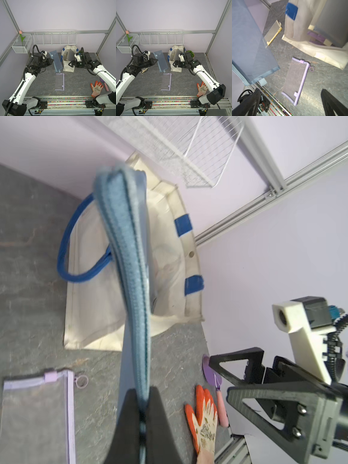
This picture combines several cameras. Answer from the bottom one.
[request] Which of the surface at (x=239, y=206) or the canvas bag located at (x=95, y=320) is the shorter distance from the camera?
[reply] the canvas bag located at (x=95, y=320)
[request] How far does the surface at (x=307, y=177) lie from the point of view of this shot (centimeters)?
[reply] 71.3 cm
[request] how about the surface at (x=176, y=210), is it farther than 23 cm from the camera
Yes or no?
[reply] yes
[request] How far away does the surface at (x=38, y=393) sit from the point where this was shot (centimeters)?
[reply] 31.1 cm
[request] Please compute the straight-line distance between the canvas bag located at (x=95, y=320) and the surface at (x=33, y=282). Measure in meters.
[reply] 0.167 m
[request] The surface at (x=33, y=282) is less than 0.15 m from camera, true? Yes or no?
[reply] no
